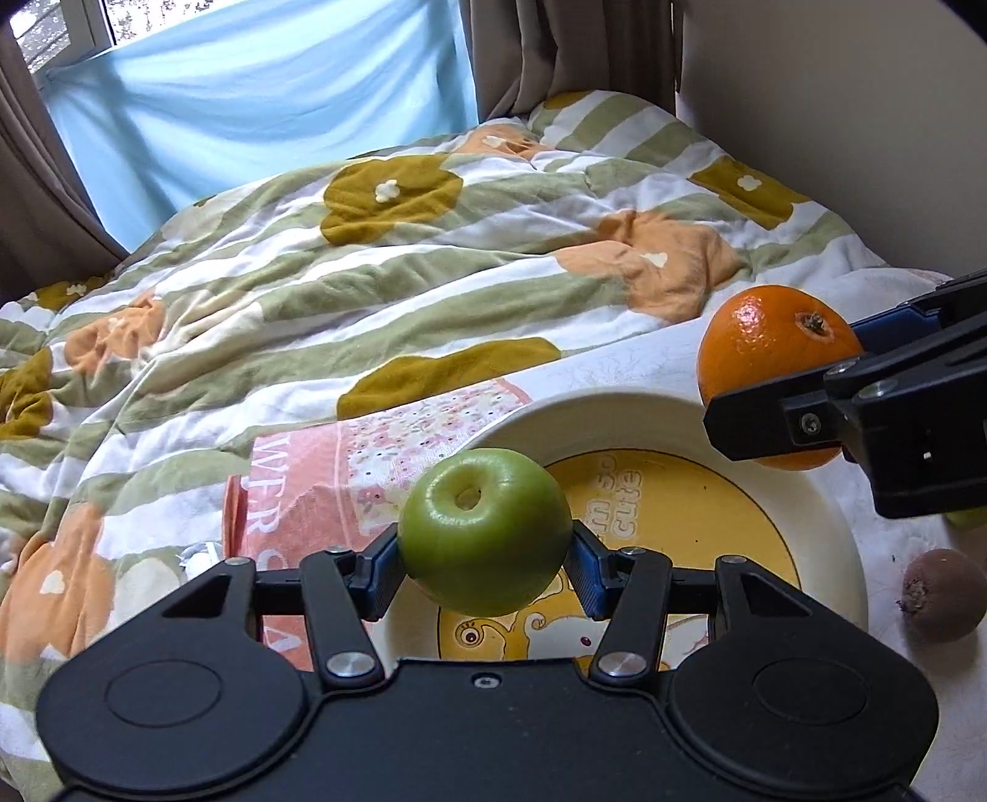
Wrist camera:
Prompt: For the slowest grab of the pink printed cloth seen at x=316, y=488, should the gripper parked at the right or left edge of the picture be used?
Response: right

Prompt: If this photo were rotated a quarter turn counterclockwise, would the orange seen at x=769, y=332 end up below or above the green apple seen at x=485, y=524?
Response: above

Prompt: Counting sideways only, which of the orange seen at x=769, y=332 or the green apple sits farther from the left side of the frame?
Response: the orange

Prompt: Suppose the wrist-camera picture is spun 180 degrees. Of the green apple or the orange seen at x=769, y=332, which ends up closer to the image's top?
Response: the green apple

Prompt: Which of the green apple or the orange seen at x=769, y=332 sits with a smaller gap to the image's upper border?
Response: the orange

